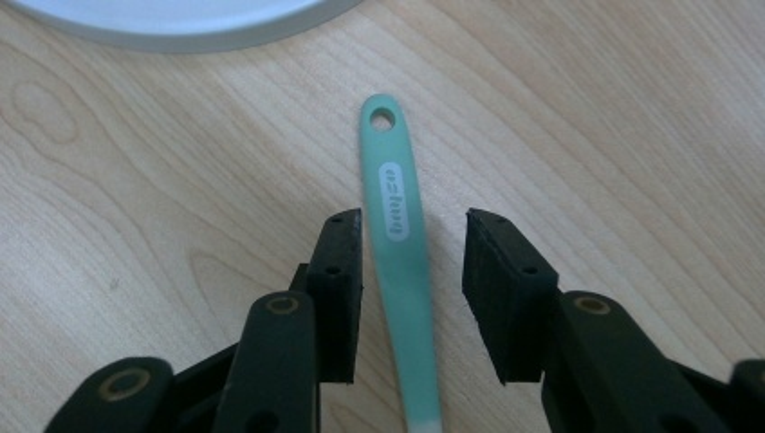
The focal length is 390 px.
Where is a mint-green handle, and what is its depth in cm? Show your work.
Location: (392, 190)
Edge pixels: (375, 268), (427, 260)
Span in pixels = √((427 - 375)² + (268 - 260)²) = 53 px
Actual span ≈ 1.7 cm
Depth = focal length · actual span / span in pixels = 390 · 1.7 / 53 = 12.5 cm
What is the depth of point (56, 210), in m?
0.124
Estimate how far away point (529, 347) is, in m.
0.075
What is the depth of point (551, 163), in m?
0.132
